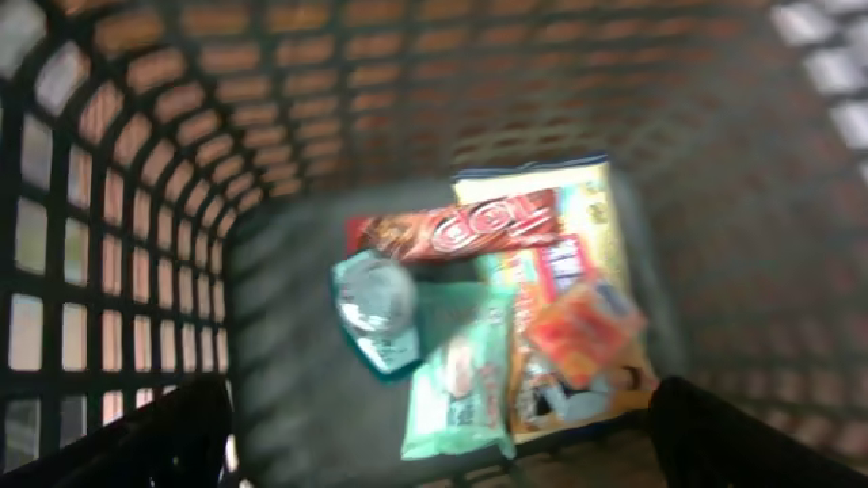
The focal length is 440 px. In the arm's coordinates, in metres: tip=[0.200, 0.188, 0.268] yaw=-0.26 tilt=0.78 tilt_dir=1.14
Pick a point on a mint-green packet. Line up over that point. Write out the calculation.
Mint-green packet: pixel (461, 387)
Spot straight below the gripper: (380, 388)
Offset right in the picture ≈ 0.055 m
Offset up in the picture ≈ 0.002 m
Picture right, in the arm's axes = (cos(yaw), sin(yaw)) = (cos(-0.26), sin(-0.26)) = (0.966, -0.257)
Picture up, in the arm's axes = (-sin(yaw), cos(yaw)) = (0.257, 0.966)
Move = offset right × picture right + offset up × picture up = 0.055 × (0.966, -0.257) + 0.002 × (0.257, 0.966) = (0.054, -0.012) m
Target = tip + move = (0.200, 0.188) + (0.054, -0.012) = (0.254, 0.176) m
Length of the move = √(0.054² + (-0.012)²) = 0.055 m
Already lined up (within 0.02 m)? 0.055 ≥ 0.02, so no
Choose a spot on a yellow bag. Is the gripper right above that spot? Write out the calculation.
Yellow bag: pixel (597, 209)
Spot straight below the gripper: (380, 388)
Offset right in the picture ≈ 0.169 m
Offset up in the picture ≈ 0.142 m
Picture right, in the arm's axes = (cos(yaw), sin(yaw)) = (cos(-0.26), sin(-0.26)) = (0.966, -0.257)
Picture up, in the arm's axes = (-sin(yaw), cos(yaw)) = (0.257, 0.966)
Move = offset right × picture right + offset up × picture up = 0.169 × (0.966, -0.257) + 0.142 × (0.257, 0.966) = (0.200, 0.094) m
Target = tip + move = (0.200, 0.188) + (0.200, 0.094) = (0.400, 0.282) m
Length of the move = √(0.200² + 0.094²) = 0.221 m
Lined up (within 0.02 m)? 0.221 ≥ 0.02, so no
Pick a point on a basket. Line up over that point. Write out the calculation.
Basket: pixel (124, 273)
Spot straight below the gripper: (380, 388)
Offset right in the picture ≈ -0.134 m
Offset up in the picture ≈ 0.054 m
Picture right, in the arm's axes = (cos(yaw), sin(yaw)) = (cos(-0.26), sin(-0.26)) = (0.966, -0.257)
Picture up, in the arm's axes = (-sin(yaw), cos(yaw)) = (0.257, 0.966)
Move = offset right × picture right + offset up × picture up = -0.134 × (0.966, -0.257) + 0.054 × (0.257, 0.966) = (-0.116, 0.087) m
Target = tip + move = (0.200, 0.188) + (-0.116, 0.087) = (0.084, 0.275) m
Length of the move = √((-0.116)² + 0.087²) = 0.145 m
Already lined up (within 0.02 m)? 0.145 ≥ 0.02, so no
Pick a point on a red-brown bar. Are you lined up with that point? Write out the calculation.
Red-brown bar: pixel (455, 229)
Spot straight below the gripper: (380, 388)
Offset right in the picture ≈ 0.052 m
Offset up in the picture ≈ 0.121 m
Picture right, in the arm's axes = (cos(yaw), sin(yaw)) = (cos(-0.26), sin(-0.26)) = (0.966, -0.257)
Picture up, in the arm's axes = (-sin(yaw), cos(yaw)) = (0.257, 0.966)
Move = offset right × picture right + offset up × picture up = 0.052 × (0.966, -0.257) + 0.121 × (0.257, 0.966) = (0.081, 0.104) m
Target = tip + move = (0.200, 0.188) + (0.081, 0.104) = (0.281, 0.292) m
Length of the move = √(0.081² + 0.104²) = 0.132 m
Lined up (within 0.02 m)? 0.132 ≥ 0.02, so no
